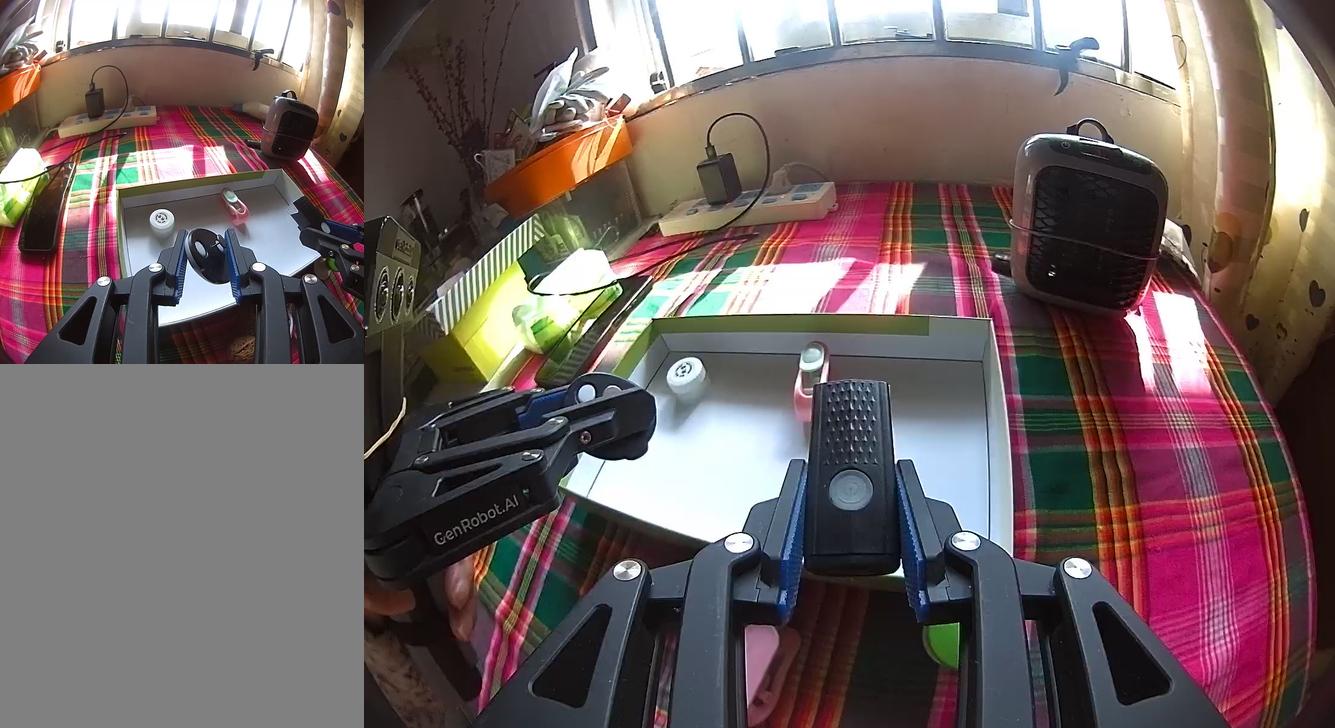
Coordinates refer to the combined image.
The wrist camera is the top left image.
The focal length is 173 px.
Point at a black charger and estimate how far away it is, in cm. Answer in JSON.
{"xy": [94, 102], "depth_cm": 29.5}
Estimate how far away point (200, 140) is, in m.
0.350
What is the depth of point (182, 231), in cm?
11.3
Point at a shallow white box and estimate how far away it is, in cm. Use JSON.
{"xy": [290, 184], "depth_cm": 24.6}
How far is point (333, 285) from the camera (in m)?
0.163
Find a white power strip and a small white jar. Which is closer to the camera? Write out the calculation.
White power strip: pixel (108, 120), depth ≈ 32.3 cm
Small white jar: pixel (162, 220), depth ≈ 17.8 cm
Comparison: 17.8 < 32.3
Closer: small white jar
